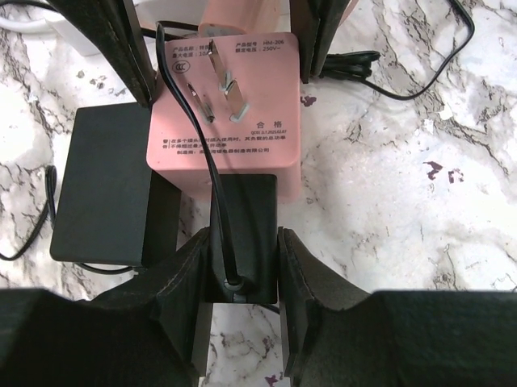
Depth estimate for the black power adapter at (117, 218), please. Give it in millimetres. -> 126 mm
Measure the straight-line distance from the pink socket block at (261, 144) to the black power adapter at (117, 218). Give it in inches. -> 2.5 in
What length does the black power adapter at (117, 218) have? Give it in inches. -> 2.7 in
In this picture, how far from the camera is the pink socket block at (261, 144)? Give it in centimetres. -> 11.8 cm
